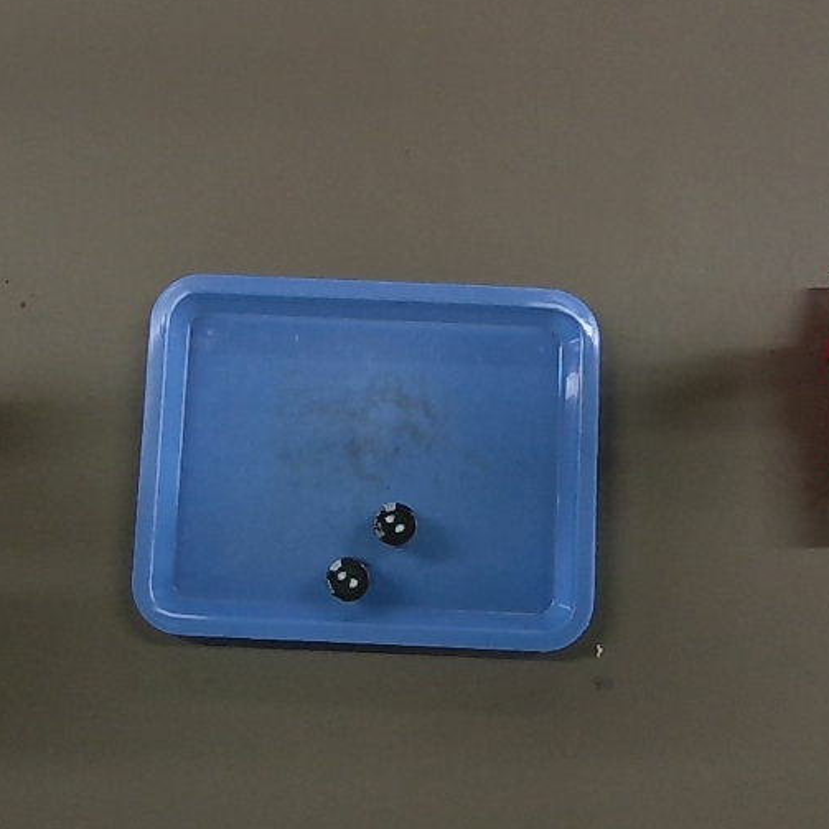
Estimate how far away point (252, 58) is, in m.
0.89
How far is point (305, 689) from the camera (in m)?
0.84
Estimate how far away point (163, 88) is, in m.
0.89
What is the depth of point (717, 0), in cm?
89.1
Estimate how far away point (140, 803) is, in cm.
82.2
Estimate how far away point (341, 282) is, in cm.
84.4
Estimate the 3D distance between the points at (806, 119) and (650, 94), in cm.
12.3
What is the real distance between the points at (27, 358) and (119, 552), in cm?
16.7
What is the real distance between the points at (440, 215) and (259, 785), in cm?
44.8
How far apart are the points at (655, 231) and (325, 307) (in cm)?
26.3
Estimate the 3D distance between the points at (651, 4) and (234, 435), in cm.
47.1
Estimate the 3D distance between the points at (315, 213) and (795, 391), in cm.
39.1
